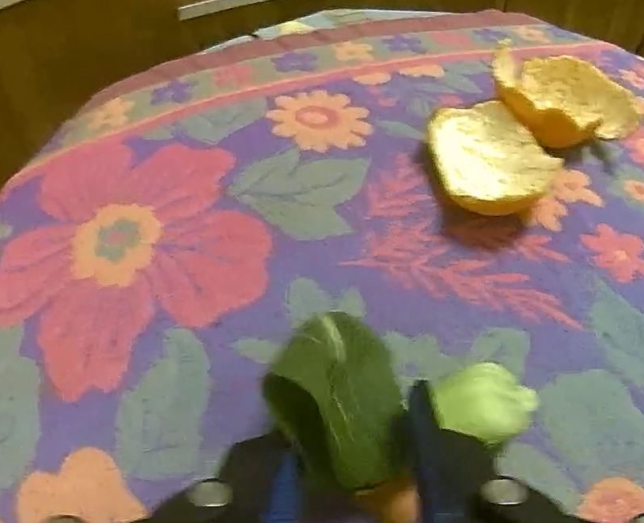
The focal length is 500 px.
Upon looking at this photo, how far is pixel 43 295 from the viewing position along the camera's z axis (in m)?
0.176

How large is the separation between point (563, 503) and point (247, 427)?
0.098 m

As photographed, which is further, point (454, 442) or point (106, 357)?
point (106, 357)

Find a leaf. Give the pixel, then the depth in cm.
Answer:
(333, 400), 10.4 cm

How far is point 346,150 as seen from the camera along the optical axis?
22.8cm

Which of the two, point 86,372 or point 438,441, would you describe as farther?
point 86,372

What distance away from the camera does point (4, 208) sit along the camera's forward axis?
21.0 cm

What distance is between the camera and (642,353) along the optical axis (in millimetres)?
153

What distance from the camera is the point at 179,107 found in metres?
0.258

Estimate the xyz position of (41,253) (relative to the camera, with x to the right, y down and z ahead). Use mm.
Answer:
(-122, -4, 190)

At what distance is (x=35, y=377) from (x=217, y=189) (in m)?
0.110

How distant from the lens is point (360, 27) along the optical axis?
326 mm

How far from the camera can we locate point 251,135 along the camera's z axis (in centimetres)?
23.8

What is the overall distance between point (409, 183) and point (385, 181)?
11mm

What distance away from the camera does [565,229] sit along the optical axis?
195 mm

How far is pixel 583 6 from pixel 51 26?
643 mm

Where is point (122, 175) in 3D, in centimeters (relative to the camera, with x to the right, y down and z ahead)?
(-9.6, -4.1, 22.1)

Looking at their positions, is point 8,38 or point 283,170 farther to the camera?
point 8,38
